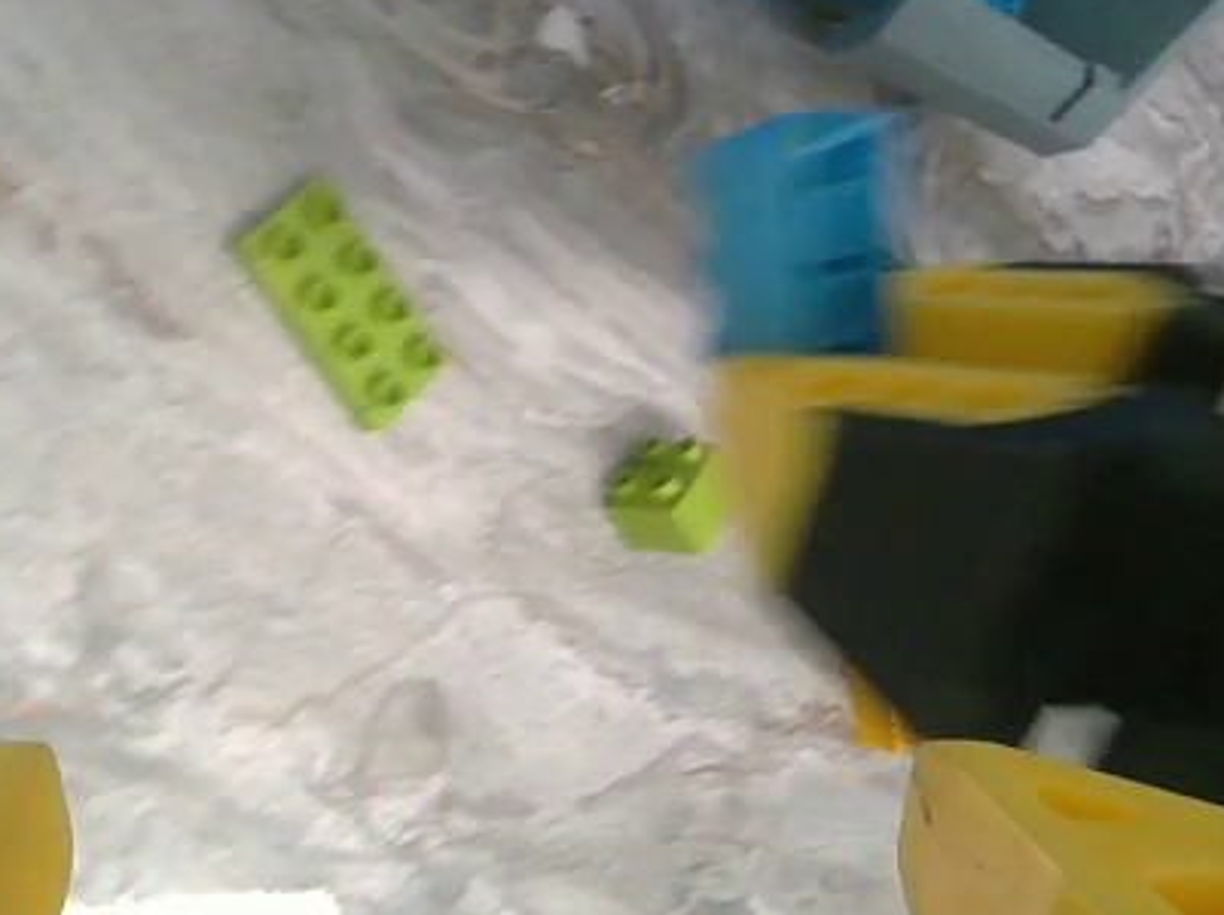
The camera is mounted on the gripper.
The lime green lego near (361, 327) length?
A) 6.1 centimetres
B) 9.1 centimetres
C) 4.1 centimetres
A
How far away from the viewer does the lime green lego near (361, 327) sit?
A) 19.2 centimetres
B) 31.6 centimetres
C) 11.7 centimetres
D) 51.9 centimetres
B
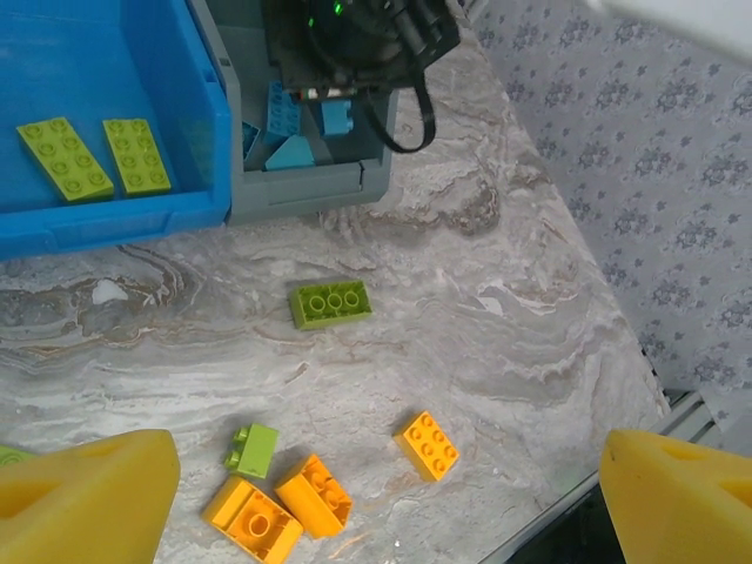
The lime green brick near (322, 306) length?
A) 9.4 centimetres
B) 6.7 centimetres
B
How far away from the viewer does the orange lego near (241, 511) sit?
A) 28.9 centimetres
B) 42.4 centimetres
A
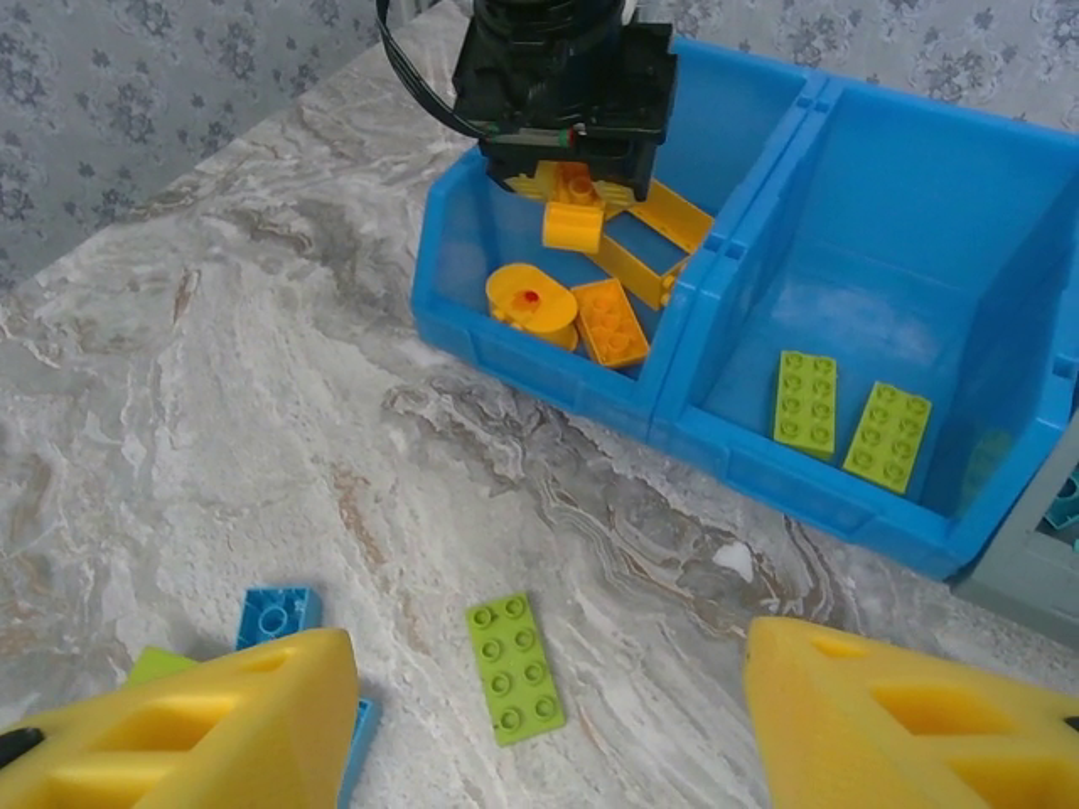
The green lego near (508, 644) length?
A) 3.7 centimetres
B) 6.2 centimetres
B
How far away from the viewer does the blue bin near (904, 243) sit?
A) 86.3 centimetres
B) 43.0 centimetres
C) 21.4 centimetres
B
